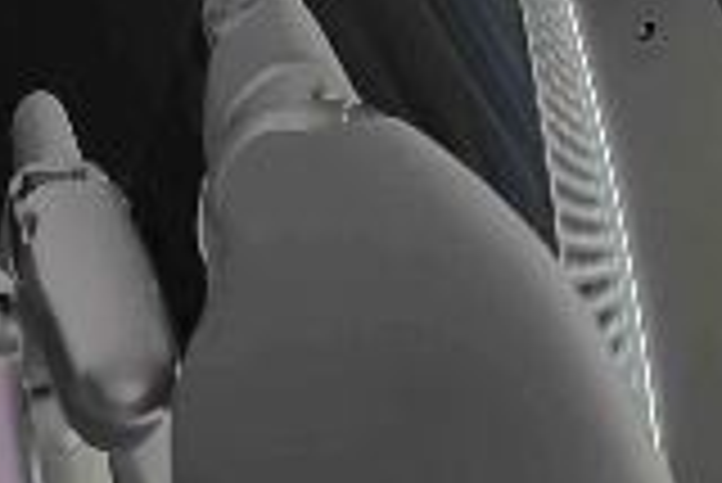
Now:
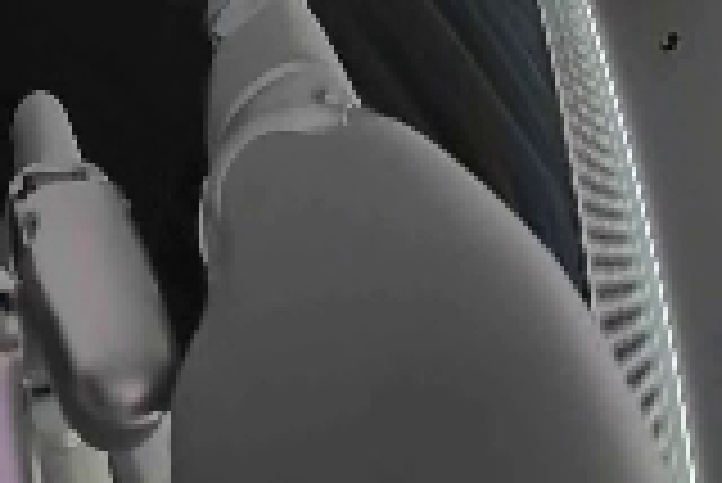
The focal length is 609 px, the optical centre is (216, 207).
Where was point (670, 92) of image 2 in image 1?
[646, 81]
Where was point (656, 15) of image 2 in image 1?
[635, 4]
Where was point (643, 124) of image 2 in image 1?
[618, 111]
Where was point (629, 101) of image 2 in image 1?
[605, 88]
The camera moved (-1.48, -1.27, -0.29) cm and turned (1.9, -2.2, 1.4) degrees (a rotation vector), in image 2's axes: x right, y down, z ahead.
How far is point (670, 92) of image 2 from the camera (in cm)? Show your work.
In image 1: (646, 81)
Lens distortion: too large to triangulate
Depth by eye ≈ 178.1 cm
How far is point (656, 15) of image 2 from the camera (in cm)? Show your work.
In image 1: (635, 4)
Lens distortion: too large to triangulate
Depth by eye ≈ 197.4 cm
